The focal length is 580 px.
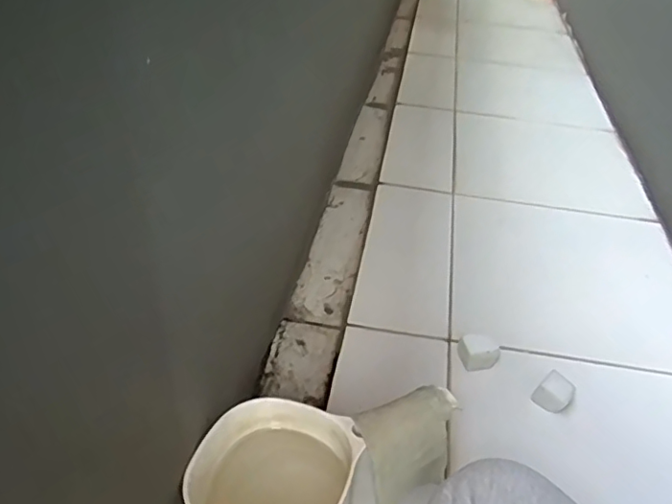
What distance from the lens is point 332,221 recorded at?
40.63 inches

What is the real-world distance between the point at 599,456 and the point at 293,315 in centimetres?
44.1

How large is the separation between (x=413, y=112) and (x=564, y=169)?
375 millimetres

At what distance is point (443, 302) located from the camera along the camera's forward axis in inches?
34.64

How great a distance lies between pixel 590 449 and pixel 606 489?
0.046 metres

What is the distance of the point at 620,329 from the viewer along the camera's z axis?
94.5 centimetres

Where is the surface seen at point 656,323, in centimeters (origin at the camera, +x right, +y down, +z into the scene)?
(51.8, 11.5, 91.2)

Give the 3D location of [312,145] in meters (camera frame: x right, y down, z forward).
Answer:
(-0.049, -0.229, 1.235)

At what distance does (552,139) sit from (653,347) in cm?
62.2

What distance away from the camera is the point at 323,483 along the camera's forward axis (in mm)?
593

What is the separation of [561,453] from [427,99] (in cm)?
95.4

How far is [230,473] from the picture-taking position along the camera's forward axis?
1.915 feet

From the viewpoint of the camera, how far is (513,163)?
1.425 m

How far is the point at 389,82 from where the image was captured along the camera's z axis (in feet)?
4.943

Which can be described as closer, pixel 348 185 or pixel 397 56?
pixel 348 185

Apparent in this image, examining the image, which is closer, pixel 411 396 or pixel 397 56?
pixel 411 396

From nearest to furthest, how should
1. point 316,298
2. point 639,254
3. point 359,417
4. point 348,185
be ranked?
point 359,417
point 316,298
point 639,254
point 348,185

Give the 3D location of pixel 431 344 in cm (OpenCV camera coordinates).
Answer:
(13.3, 12.8, 79.0)

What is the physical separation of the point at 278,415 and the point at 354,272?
0.364m

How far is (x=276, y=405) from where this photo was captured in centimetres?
58.1

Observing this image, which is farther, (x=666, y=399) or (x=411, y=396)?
(x=666, y=399)

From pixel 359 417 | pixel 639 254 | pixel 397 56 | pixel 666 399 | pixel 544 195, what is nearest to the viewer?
pixel 359 417

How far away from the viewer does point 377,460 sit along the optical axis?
0.551m
